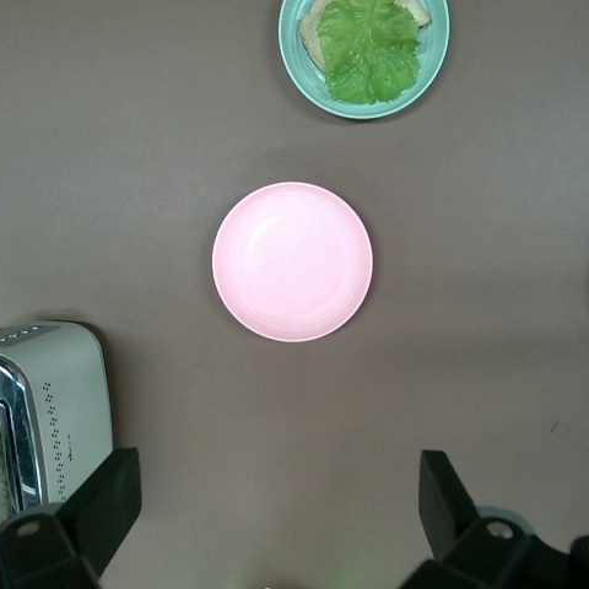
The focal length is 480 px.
Input: In this gripper camera view, is the pink plate near column 293, row 260 too wide to fit between fingers that open to 9.9 cm?
Output: Yes.
Input: With the pink plate near column 293, row 260 as the fixed target, is the blue plate near column 307, row 76 moved down or up in the image?
Output: Down.
